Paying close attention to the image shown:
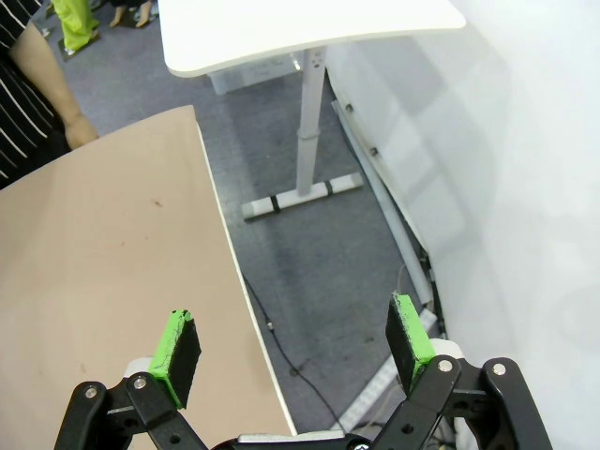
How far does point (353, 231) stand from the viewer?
138.4 cm

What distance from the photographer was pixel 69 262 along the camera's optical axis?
370 millimetres

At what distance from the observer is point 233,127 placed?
1533 mm

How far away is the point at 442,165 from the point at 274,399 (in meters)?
0.902

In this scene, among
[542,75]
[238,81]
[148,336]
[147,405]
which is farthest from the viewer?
[238,81]

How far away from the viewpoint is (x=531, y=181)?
2.089 ft

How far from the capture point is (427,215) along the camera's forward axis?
119.5cm

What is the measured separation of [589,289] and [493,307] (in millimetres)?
415

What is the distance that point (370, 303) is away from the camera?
4.206 feet

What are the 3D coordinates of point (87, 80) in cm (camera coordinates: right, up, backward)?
(-129.7, 92.2, -163.3)

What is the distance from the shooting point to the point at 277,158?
1.486m

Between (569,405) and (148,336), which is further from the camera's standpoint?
(569,405)

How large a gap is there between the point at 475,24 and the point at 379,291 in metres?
1.000

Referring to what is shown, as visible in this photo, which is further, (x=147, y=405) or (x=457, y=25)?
(x=457, y=25)

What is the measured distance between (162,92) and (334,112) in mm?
911

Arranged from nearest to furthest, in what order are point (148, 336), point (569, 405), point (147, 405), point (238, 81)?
point (147, 405) < point (148, 336) < point (569, 405) < point (238, 81)

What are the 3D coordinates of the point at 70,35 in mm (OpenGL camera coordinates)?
(-1513, 1293, -1587)

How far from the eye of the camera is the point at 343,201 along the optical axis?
4.693 feet

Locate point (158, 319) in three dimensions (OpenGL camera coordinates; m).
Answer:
(-0.161, -0.100, -0.354)

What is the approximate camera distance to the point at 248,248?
4.366 ft

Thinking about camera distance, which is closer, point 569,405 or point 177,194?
point 177,194

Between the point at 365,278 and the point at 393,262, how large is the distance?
140 mm

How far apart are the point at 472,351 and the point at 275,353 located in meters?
0.734
